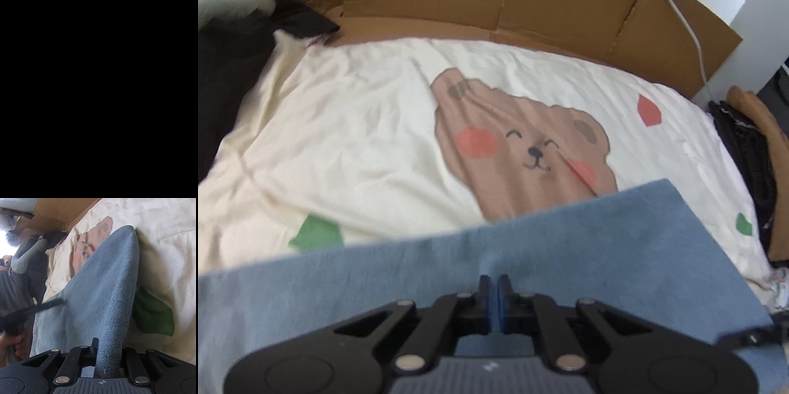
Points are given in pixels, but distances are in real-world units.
Between pixel [182, 316] and pixel [18, 350], what's the distance?
Approximately 32.3 cm.
I'm trying to figure out how much farther back pixel [88, 237] is than pixel [182, 316]. Any idea?
24.4 cm more distance.
I need to know if pixel [80, 230] is closer than 20 cm to the camera. (Y/N)
N
hey which is further back, pixel [90, 357] or pixel [18, 350]
Pixel [18, 350] sits farther back.
What depth does the camera see pixel [159, 319] at?
14.4 cm, roughly.
If you stretched a string from pixel [173, 221] straight to pixel [159, 319], how long would it be?
The distance is about 13.6 cm.
Calculate the distance from pixel [80, 230] to pixel [90, 357].
I get 44.1 cm.
